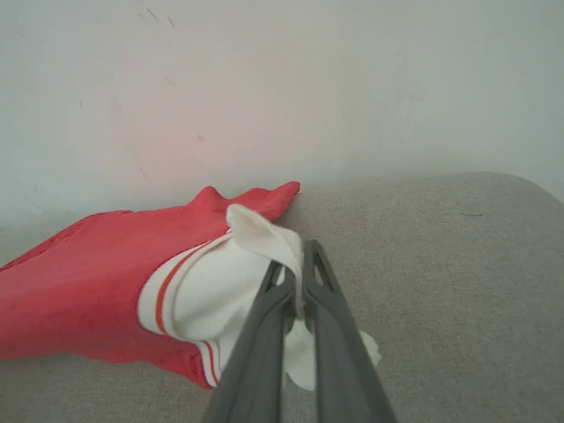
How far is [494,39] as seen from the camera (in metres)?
0.333

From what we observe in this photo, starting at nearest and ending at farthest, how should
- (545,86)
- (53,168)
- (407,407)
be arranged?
(407,407)
(545,86)
(53,168)

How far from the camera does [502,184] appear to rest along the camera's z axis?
337 mm

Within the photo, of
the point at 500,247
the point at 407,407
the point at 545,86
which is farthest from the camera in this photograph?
the point at 545,86

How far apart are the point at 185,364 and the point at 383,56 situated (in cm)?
39.8

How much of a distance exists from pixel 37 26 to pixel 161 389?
0.447 metres

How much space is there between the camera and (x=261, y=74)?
38.6 cm

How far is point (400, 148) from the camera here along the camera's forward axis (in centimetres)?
44.7

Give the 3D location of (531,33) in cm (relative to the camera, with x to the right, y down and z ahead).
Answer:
(30.7, -22.0, 32.3)

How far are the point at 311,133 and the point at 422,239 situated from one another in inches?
9.40

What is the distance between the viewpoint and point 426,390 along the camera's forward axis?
0.603 feet

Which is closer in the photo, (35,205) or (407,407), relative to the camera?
(407,407)

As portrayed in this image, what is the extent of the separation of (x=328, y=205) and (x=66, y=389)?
296 mm

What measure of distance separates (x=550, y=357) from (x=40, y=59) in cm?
62.9

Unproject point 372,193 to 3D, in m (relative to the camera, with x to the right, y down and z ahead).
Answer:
(0.112, -0.022, 0.354)

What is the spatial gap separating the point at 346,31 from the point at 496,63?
203 mm

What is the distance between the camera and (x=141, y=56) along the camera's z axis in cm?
38.1

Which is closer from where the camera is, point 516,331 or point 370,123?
point 516,331

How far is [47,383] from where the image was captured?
0.797 feet

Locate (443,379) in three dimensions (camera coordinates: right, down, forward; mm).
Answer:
(109, 114, 186)

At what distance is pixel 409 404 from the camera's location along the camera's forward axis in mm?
180

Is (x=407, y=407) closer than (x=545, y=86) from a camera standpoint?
Yes

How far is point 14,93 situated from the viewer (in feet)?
1.403
